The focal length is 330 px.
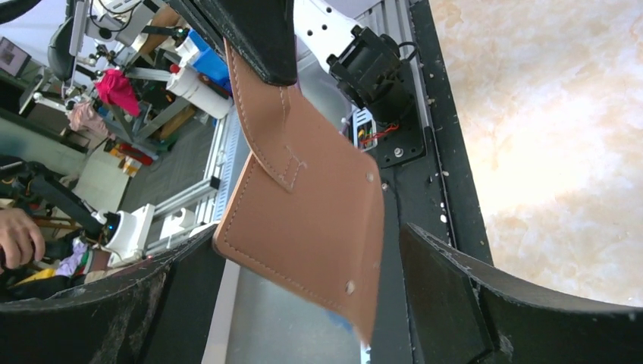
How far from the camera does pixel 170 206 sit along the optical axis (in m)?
0.85

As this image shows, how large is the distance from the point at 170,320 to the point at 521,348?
8.7 centimetres

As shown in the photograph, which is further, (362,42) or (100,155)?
(100,155)

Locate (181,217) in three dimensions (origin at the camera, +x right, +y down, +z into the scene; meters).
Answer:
(-0.343, 0.081, 0.799)

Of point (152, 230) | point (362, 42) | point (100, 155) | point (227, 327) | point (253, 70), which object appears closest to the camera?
point (253, 70)

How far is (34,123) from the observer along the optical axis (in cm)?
455.2

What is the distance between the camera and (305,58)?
784 mm

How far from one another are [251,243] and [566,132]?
1.237ft

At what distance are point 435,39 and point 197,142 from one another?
9.435 ft

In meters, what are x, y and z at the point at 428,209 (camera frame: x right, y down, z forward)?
(0.135, 0.032, 0.418)

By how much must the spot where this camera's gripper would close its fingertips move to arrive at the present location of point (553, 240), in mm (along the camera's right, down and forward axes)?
(232, 35, 170)

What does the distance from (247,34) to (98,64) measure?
3039mm

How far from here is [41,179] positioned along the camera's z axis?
2.243ft

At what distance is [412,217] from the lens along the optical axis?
1.396 ft

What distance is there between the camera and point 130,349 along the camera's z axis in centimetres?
7.3

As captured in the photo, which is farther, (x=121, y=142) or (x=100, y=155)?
(x=100, y=155)

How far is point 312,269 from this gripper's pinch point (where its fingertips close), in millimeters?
19

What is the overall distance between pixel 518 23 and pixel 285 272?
49.4cm

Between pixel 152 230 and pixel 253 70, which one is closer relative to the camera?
pixel 253 70

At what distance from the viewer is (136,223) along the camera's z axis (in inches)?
34.44

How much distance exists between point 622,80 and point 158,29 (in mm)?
1335

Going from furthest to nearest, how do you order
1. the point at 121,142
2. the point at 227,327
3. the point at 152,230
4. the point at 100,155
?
the point at 100,155, the point at 121,142, the point at 152,230, the point at 227,327

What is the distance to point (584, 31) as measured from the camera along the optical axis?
385mm

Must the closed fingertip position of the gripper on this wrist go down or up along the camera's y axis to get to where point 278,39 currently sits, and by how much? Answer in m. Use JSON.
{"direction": "up", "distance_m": 0.074}

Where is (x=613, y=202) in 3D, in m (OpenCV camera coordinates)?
(0.272, 0.017, 0.302)

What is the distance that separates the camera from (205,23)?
0.385ft

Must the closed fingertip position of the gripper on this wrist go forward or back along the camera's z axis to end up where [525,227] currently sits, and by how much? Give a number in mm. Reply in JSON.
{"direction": "forward", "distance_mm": 190}
